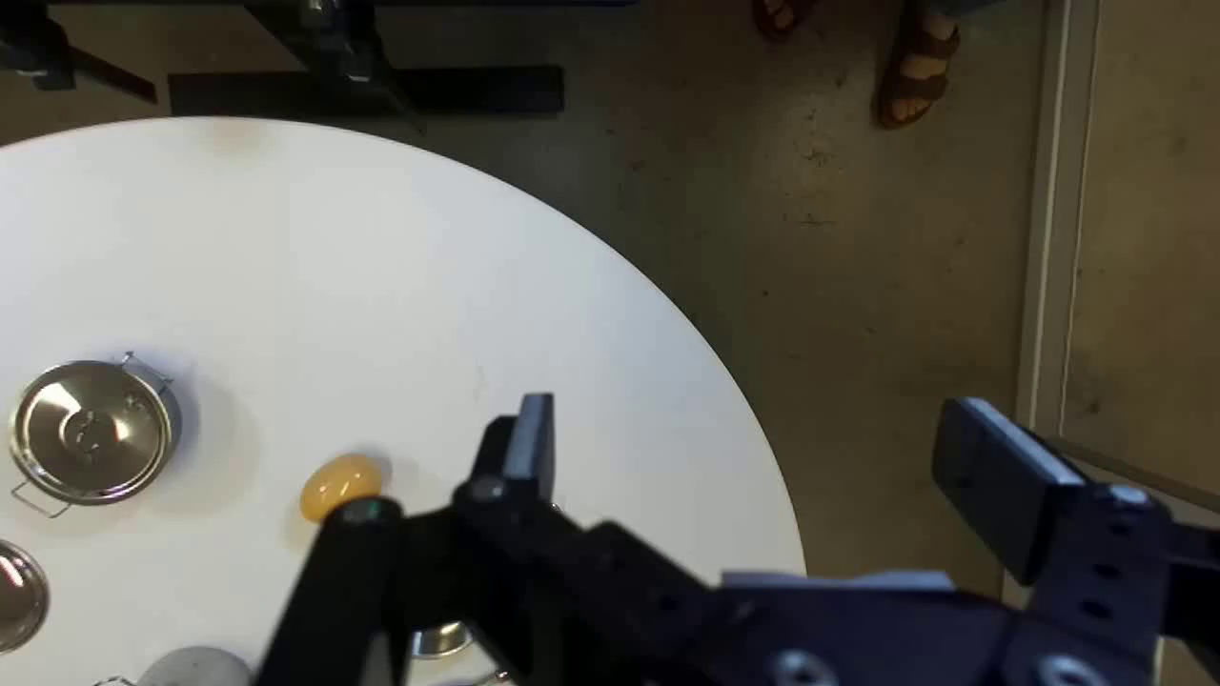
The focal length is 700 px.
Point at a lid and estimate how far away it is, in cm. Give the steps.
Position in the image: (91, 417)
Endpoints: (50, 495), (128, 373)
Apparent span = sqrt((128 - 50)**2 + (495 - 373)**2) = 145 px
True span ~ 9.9 cm
Distance = focal length * true span / apparent span = 700 * 9.9 / 145 = 47.8 cm
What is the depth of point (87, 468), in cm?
46.6
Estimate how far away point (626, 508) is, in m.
0.56
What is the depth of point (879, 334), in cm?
132.8
